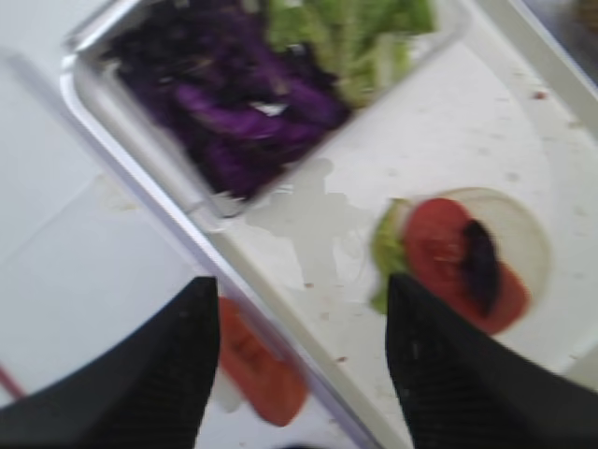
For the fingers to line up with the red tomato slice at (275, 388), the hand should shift 15 mm to the left.
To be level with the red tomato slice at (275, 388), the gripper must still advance 122 mm.
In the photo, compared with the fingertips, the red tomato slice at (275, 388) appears lower.
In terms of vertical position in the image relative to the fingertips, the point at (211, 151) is further up.
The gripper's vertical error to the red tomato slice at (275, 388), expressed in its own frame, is 141 mm down.
